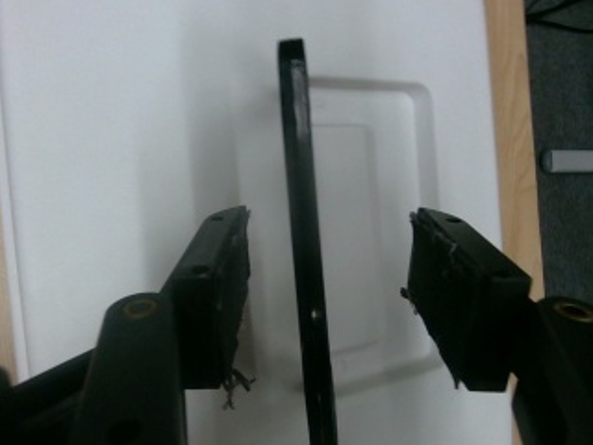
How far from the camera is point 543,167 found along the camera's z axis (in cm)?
121.1

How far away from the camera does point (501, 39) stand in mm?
362

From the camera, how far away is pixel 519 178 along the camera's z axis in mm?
369

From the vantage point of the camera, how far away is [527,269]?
0.377 meters

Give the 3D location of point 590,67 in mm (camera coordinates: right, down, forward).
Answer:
(945, -499, 1302)

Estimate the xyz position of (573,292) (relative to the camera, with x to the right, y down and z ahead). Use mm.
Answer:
(886, 222, 1293)

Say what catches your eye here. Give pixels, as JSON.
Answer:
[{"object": "box lid", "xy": [102, 167]}, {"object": "single black carry handle", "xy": [297, 186]}]

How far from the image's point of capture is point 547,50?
1233 millimetres

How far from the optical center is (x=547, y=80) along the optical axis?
123.3 centimetres

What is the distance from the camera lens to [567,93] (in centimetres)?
126.5

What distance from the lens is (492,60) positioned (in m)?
0.359
